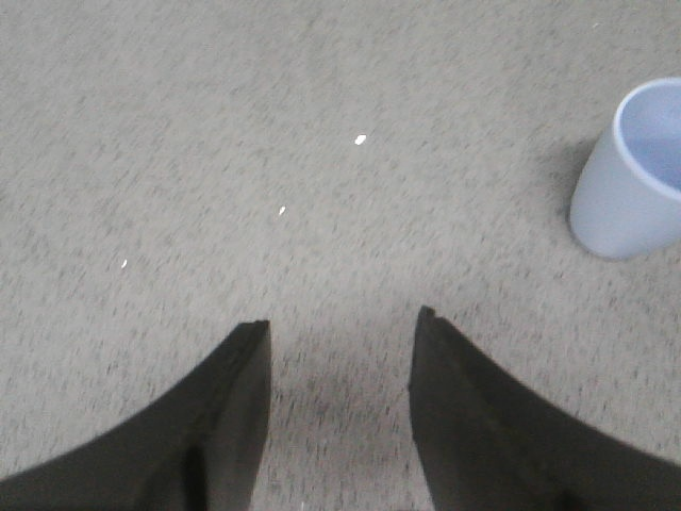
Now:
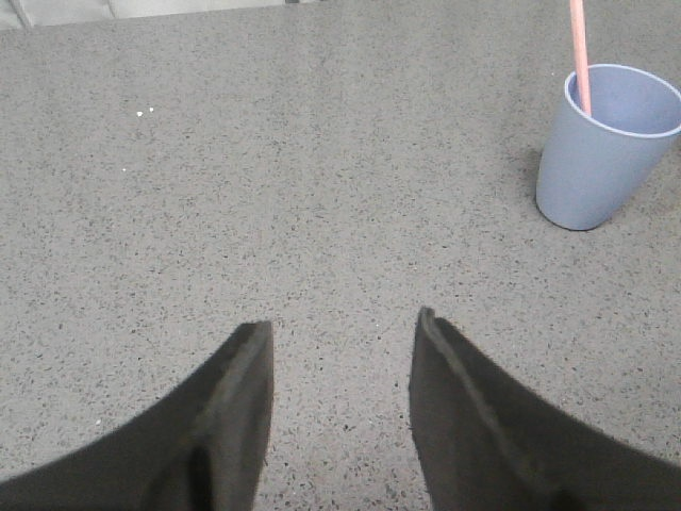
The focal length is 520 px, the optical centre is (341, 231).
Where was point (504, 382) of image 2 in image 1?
on the gripper
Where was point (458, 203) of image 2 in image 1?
[476, 227]
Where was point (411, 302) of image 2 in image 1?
hidden
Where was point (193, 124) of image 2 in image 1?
[164, 127]
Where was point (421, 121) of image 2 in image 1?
[433, 109]
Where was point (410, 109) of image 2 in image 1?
[419, 90]
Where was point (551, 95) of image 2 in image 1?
[592, 59]
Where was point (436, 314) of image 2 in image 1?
hidden
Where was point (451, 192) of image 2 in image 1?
[468, 211]
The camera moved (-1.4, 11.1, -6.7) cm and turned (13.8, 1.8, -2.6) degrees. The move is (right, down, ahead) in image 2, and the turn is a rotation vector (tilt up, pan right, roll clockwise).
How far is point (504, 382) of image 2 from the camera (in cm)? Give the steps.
In image 1: it moves with the camera, so can't triangulate
Depth by eye ≈ 8.6 cm
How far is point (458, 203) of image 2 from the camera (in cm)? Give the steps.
In image 1: (476, 227)
Lens distortion: small
Corrected for the turn = (476, 227) rotated by (-13.8, -1.8, 2.6) degrees = (459, 360)
Parallax in y = 360 − 203 = 157 px
Pixels from centre = 360 − 231 = 129 px
Depth = (focal length × move down − pixels from centre × move ahead) ÷ parallax = (520 × 11.1 − 129 × (-6.7)) ÷ 157 = (5772 − (-864.3)) ÷ 157 = 6636.3 ÷ 157 = 42.3 cm
